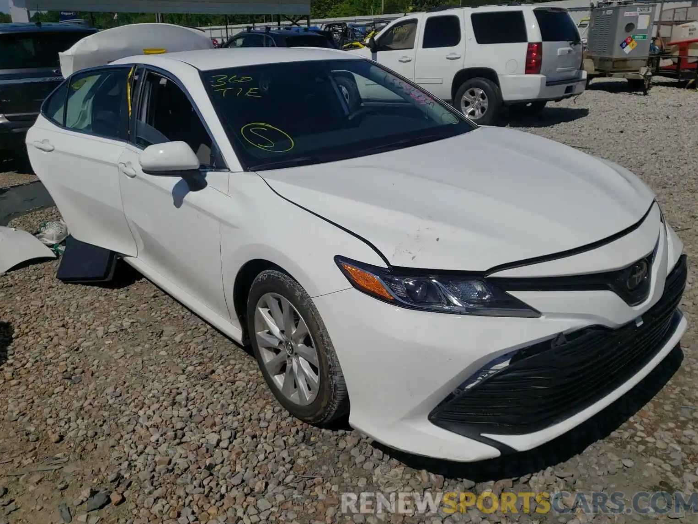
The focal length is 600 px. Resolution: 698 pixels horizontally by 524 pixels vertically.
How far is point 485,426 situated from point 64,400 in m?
2.26

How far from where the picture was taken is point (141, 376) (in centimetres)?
339

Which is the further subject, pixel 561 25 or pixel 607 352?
pixel 561 25

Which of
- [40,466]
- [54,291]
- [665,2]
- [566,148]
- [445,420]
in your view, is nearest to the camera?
[445,420]

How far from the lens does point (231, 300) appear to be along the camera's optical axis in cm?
301

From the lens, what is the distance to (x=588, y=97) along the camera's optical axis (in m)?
13.6

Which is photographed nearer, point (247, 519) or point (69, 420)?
point (247, 519)

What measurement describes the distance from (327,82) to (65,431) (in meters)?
2.39

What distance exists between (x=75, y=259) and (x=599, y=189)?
3.82 meters

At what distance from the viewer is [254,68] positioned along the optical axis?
347cm

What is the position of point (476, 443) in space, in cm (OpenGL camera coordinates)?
(47, -66, -219)

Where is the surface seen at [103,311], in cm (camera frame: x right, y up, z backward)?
(-171, -35, -419)

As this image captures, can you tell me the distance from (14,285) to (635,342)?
443 centimetres

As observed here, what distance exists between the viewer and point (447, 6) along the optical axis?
1209 centimetres

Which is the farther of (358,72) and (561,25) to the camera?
(561,25)

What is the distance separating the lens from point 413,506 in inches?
93.6

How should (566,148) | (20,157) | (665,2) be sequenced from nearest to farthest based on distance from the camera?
(566,148) → (20,157) → (665,2)

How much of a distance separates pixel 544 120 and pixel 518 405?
384 inches

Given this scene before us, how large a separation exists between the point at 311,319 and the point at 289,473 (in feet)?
2.26

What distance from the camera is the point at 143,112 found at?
3746 mm

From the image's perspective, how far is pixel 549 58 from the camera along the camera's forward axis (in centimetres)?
992

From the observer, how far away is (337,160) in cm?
297

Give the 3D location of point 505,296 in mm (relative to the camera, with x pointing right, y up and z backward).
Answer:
(558, -121, -2135)
